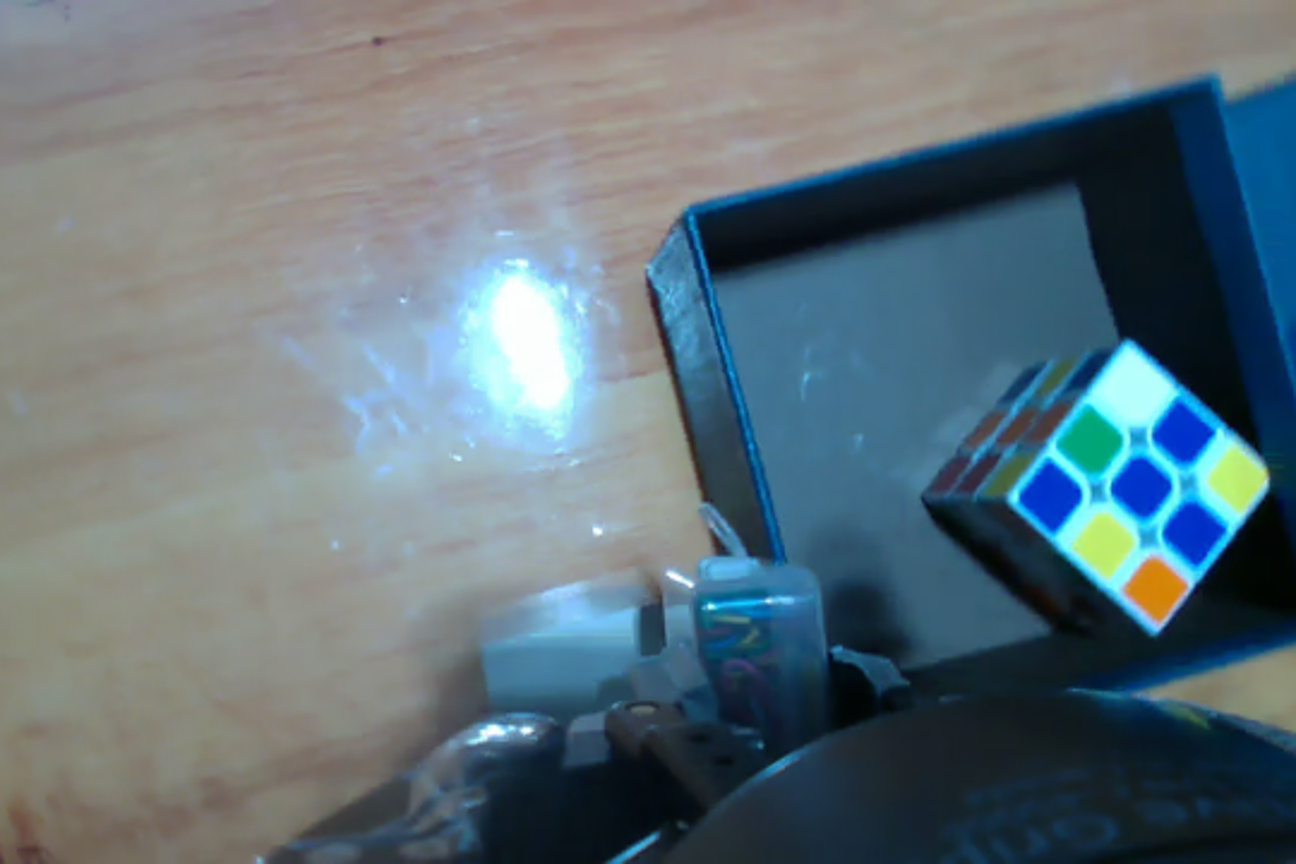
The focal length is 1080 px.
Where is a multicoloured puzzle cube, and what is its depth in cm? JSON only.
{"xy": [1100, 478], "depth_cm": 29.0}
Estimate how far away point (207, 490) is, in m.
0.330
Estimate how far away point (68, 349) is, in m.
0.330
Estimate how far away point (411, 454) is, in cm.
33.6
